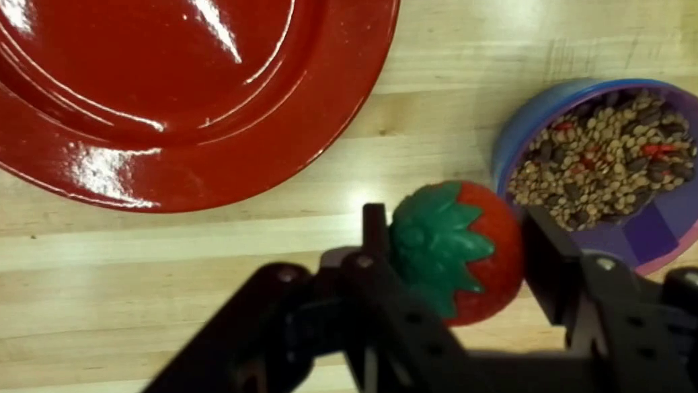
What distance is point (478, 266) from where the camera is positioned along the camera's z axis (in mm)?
144

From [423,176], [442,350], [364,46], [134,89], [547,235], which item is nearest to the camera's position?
[442,350]

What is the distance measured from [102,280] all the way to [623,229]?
13.05 inches

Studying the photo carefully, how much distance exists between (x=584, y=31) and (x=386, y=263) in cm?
21.0

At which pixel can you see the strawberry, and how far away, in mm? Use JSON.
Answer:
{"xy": [491, 243], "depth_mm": 145}

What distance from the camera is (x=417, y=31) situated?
261mm

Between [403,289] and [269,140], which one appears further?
[269,140]

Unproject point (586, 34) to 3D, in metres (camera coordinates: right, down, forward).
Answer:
(0.129, -0.088, 0.262)

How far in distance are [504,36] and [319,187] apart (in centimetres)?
13.8

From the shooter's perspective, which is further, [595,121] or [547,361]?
[595,121]

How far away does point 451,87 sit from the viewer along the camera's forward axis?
0.28 m

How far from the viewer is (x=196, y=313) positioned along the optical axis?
35.0cm

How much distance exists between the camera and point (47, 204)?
12.15 inches

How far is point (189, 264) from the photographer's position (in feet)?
1.08

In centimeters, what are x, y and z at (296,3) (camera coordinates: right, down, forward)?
(-2.6, -9.9, 25.0)

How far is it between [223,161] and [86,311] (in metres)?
0.16

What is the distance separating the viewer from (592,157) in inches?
10.22

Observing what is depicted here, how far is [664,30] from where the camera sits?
0.857ft
